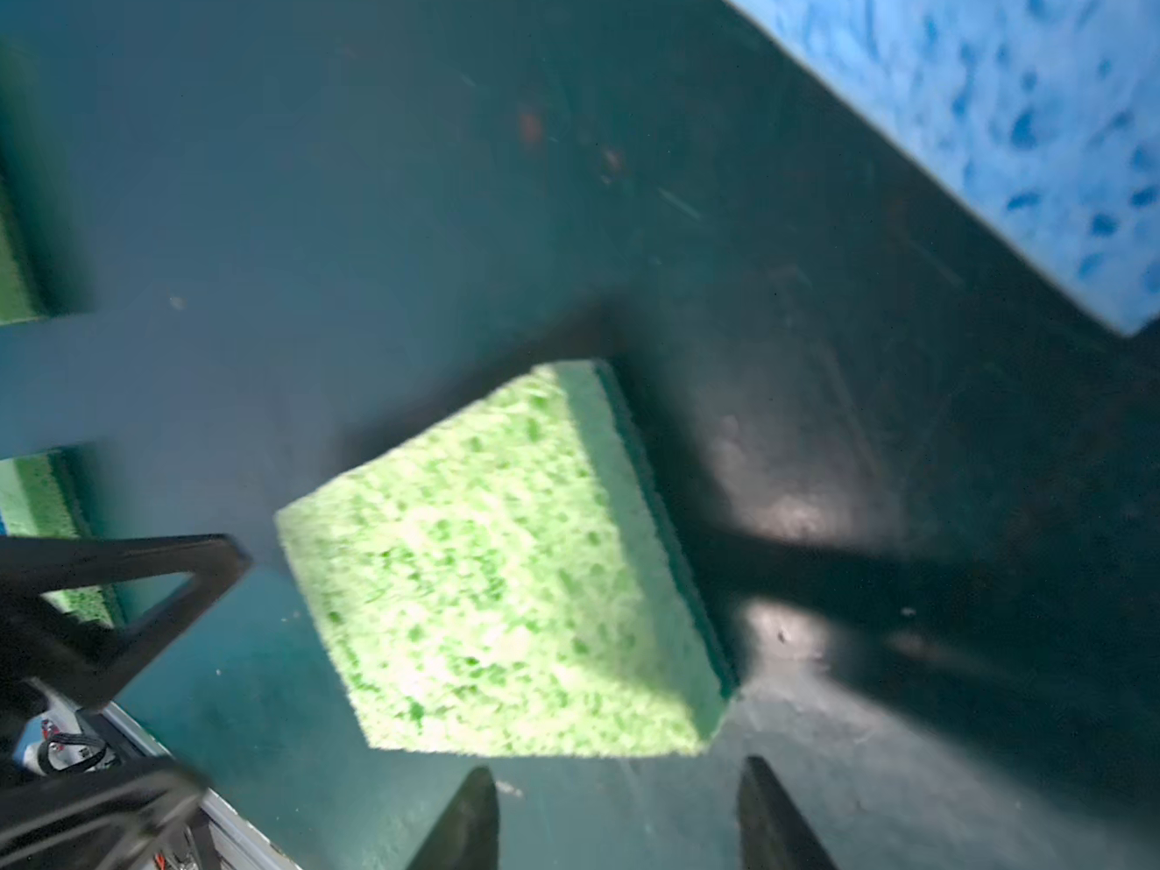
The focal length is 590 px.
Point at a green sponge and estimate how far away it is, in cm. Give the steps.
Pixel: (481, 559)
Endpoints: (433, 428), (560, 754)
Apparent size = √((560 − 433)² + (754 − 428)²) = 350 px
True size ≈ 6.9 cm
Distance from the camera = focal length × true size / apparent size = 590 × 6.9 / 350 = 11.6 cm
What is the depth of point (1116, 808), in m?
0.087
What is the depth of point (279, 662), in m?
0.241
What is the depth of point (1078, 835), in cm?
9.1
